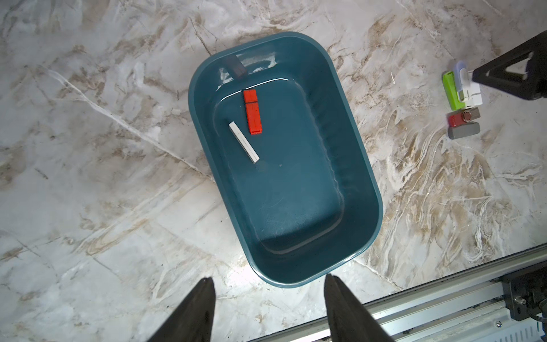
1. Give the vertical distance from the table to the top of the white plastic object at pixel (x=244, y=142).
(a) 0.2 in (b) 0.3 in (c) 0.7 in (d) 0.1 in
c
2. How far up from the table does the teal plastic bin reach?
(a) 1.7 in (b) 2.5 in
b
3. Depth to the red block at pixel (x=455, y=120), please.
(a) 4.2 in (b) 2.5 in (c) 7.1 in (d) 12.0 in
d
